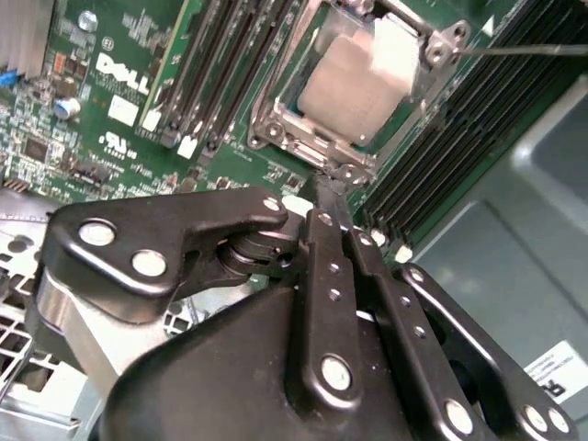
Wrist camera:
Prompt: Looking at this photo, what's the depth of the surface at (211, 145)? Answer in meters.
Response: Approximately 0.181 m.

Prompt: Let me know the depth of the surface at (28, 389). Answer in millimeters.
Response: Depth: 193 mm.

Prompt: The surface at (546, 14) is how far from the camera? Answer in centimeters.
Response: About 15.9 cm.

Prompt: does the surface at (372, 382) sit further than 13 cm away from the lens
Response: Nope

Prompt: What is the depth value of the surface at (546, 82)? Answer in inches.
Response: About 6.9 in.

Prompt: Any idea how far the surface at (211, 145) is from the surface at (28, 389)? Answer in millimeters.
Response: That's roughly 164 mm.

